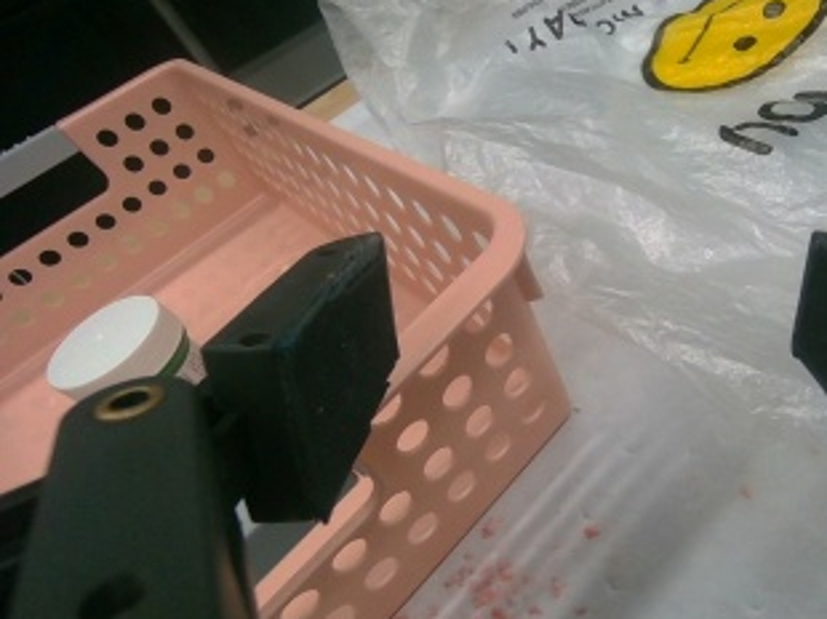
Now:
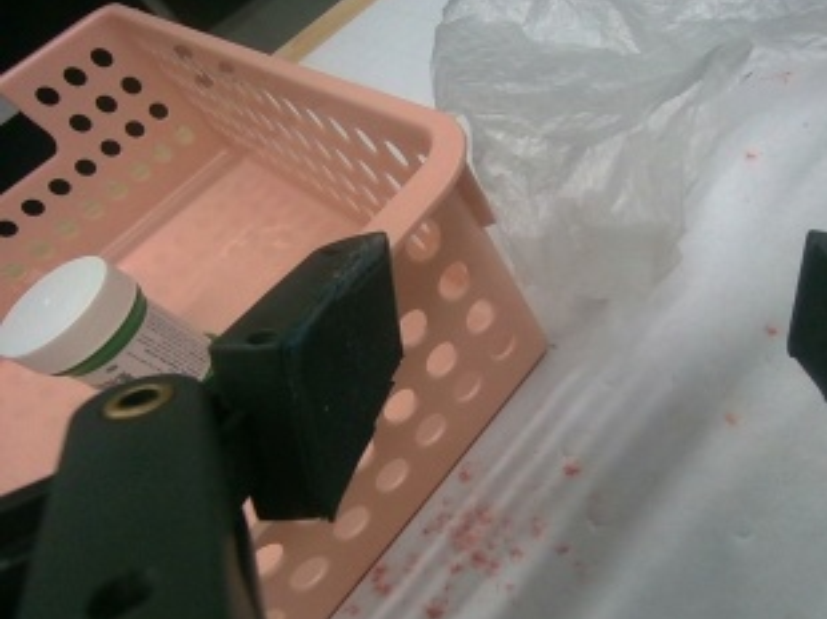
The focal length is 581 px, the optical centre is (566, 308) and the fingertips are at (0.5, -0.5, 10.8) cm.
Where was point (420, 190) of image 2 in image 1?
[483, 274]
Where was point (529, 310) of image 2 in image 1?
[558, 376]
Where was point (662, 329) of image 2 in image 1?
[683, 402]
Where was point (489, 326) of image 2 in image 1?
[524, 391]
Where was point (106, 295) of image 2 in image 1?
[157, 334]
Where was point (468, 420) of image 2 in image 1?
[494, 478]
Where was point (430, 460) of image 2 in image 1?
[457, 515]
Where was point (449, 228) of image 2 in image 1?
[500, 303]
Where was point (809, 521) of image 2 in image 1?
[819, 597]
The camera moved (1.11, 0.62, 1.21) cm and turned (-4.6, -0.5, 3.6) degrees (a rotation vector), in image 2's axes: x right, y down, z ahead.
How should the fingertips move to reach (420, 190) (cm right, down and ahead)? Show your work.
In image 1: (483, 274)
Lens distortion: small
Without the rotation = (483, 274) rotated by (4.6, 0.5, -3.6) degrees = (484, 232)
Disparity in x = 484 − 420 = 64 px
Pixels from centre = 484 − 566 = -82 px
Depth = (focal length × move right − pixels from centre × move ahead) ÷ disparity = (581 × 1.11 − (-82) × 1.21) ÷ 64 = (644.91 − (-99.22)) ÷ 64 = 744.13 ÷ 64 = 11.6 cm
Right of the camera = (x − centre x) × depth ÷ focal length = (420 − 566) × 11.6 ÷ 581 = -2.9 cm
Down from the camera = (y − centre y) × depth ÷ focal length = (190 − 308) × 11.6 ÷ 581 = -2.4 cm
Offset = (right, down, depth) − fingertips = (-2.9, -2.4, 11.6) − (0.5, -0.5, 10.8) = (-3.4, -1.9, 0.8) cm
Would closing now pinch that exact spot? maybe
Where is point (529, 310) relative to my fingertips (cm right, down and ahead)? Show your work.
In image 1: (558, 376)
Lens distortion: small
Without the rotation = (558, 376) rotated by (4.6, 0.5, -3.6) degrees = (566, 329)
Disparity in x = 566 − 529 = 37 px
Pixels from centre = 566 − 566 = 0 px
Depth = (focal length × move right − pixels from centre × move ahead) ÷ disparity = (581 × 1.11 − 0 × 1.21) ÷ 37 = (644.91 − 0) ÷ 37 = 644.91 ÷ 37 = 17.4 cm
Right of the camera = (x − centre x) × depth ÷ focal length = (529 − 566) × 17.4 ÷ 581 = -1.1 cm
Down from the camera = (y − centre y) × depth ÷ focal length = (310 − 308) × 17.4 ÷ 581 = 0.1 cm
Offset = (right, down, depth) − fingertips = (-1.1, 0.1, 17.4) − (0.5, -0.5, 10.8) = (-1.6, 0.6, 6.6) cm
Would closing now pinch that exact spot? no
